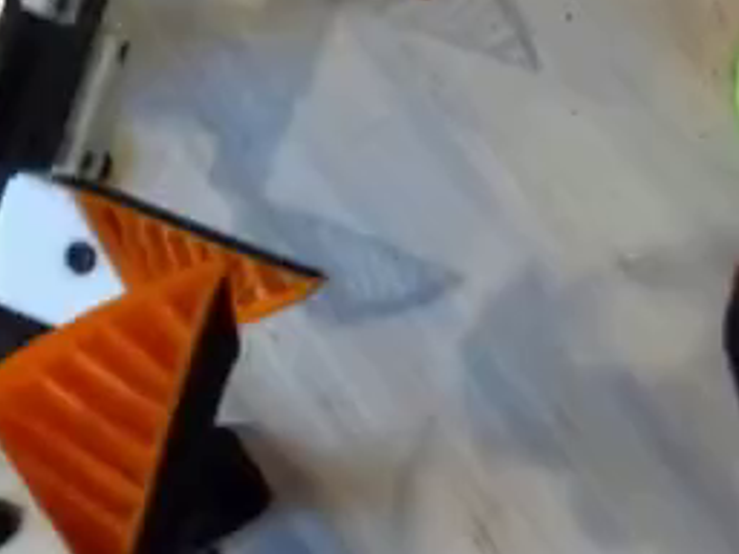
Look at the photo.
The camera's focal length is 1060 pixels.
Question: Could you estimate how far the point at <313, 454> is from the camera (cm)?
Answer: 50 cm.

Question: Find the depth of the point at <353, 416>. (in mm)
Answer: 495 mm.

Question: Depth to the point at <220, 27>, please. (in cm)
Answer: 50 cm.

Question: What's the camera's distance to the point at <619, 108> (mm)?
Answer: 448 mm.

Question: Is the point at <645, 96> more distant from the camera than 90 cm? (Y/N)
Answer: N.

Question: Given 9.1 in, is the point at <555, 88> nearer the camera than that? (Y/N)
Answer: N.

